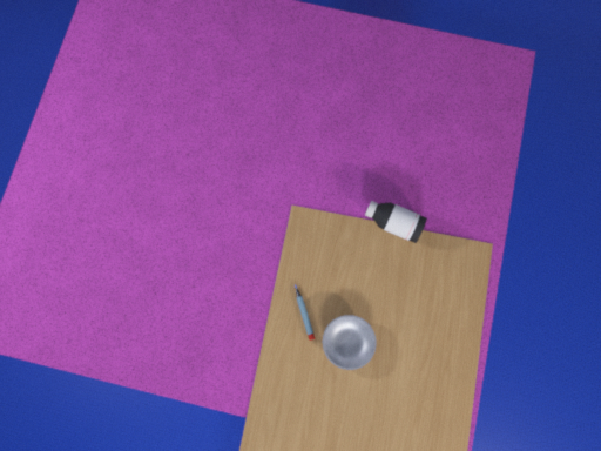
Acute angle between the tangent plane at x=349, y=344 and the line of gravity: 90 degrees
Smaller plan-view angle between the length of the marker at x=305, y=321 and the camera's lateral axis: 73 degrees
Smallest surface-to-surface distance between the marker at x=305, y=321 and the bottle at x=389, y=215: 19 centimeters
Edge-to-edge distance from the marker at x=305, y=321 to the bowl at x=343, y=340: 2 centimeters
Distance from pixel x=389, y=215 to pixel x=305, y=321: 25 centimeters
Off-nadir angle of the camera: 14 degrees
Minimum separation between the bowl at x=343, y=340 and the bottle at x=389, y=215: 17 centimeters
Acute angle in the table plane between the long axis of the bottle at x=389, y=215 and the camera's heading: 65 degrees
